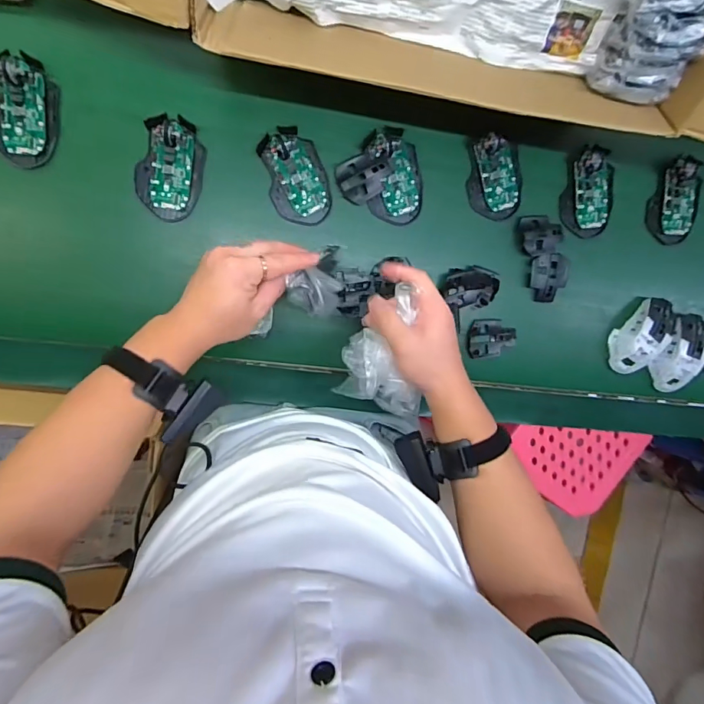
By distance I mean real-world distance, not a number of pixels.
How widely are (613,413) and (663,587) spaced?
1293 millimetres

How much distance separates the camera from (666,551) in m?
1.507

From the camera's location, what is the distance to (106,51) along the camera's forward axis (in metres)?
0.520

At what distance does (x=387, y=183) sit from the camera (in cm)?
56.7

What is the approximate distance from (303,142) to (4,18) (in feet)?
1.141

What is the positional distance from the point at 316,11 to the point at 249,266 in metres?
0.274

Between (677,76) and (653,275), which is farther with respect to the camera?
(653,275)

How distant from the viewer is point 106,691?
0.193 metres

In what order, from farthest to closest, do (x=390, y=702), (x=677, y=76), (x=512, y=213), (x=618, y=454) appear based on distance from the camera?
(x=618, y=454) → (x=512, y=213) → (x=677, y=76) → (x=390, y=702)

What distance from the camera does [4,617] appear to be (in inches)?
9.67

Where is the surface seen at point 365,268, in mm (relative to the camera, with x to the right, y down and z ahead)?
(16, -108, 580)

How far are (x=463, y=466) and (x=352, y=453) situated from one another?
107 mm

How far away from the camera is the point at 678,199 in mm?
630

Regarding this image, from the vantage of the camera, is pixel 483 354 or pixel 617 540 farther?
pixel 617 540

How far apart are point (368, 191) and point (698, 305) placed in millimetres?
509

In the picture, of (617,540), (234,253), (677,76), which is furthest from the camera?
(617,540)

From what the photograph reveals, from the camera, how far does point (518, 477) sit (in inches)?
16.45

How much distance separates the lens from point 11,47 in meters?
0.489

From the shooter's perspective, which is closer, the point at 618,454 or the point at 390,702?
the point at 390,702

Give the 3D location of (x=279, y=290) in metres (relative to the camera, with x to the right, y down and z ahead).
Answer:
(-0.071, -0.059, 0.433)

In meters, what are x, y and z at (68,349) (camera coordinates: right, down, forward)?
(-0.386, -0.003, 0.604)

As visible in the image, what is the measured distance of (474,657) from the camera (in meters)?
0.245

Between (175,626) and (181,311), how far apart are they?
0.845 feet
